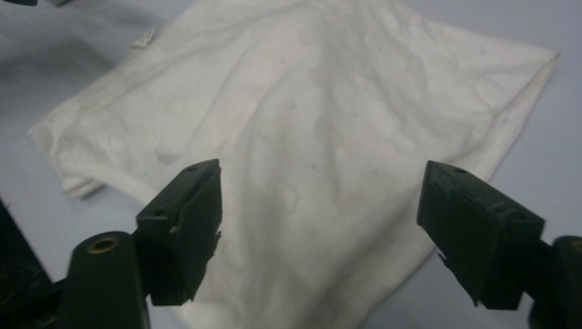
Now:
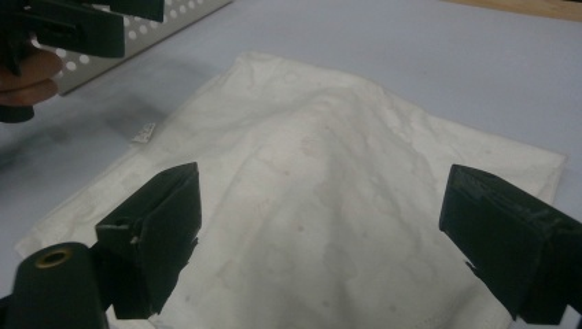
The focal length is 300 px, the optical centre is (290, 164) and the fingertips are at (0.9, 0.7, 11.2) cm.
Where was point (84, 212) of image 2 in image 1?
[89, 103]
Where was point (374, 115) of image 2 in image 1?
[372, 17]
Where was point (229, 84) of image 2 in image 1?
out of view
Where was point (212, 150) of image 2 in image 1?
[210, 47]
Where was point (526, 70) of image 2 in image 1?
out of view
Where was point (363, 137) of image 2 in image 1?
[360, 36]
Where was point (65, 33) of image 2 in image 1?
out of view
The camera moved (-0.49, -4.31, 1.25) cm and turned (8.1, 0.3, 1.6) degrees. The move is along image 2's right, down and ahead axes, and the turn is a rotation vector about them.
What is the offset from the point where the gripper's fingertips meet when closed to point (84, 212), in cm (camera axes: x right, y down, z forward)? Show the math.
In image 1: (89, 103)
Lens distortion: small
Without the rotation = (89, 103) rotated by (-8.1, -0.3, -1.6) degrees = (89, 152)
Shift in y = 152 - 212 = -60 px
Pixels from centre = 152 - 164 = -12 px
Depth = (focal length * move down - pixels from centre * move ahead) / shift = (300 * (-4.31) - (-12) * 1.25) / (-60) = (-1293 - (-15)) / (-60) = -1278 / (-60) = 21.3 cm
Right of the camera ~ -14.8 cm
Down from the camera ~ 3.5 cm
Offset = (right, down, depth) - fingertips = (-14.8, 3.5, 21.3) - (0.9, 0.7, 11.2) = (-15.7, 2.8, 10.1) cm
Between the fingers? no
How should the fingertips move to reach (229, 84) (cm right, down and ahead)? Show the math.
In image 1: out of view, so can't triangulate
Depth ~ 28.3 cm
Right of the camera = (x - centre x) * depth / focal length = (229 - 290) * 28.3 / 300 = -5.8 cm
Down from the camera = (y - centre y) * depth / focal length = (84 - 164) * 28.3 / 300 = -7.5 cm
Offset = (right, down, depth) - fingertips = (-5.8, -7.5, 28.3) - (0.9, 0.7, 11.2) = (-6.7, -8.2, 17.1) cm
Between the fingers? no
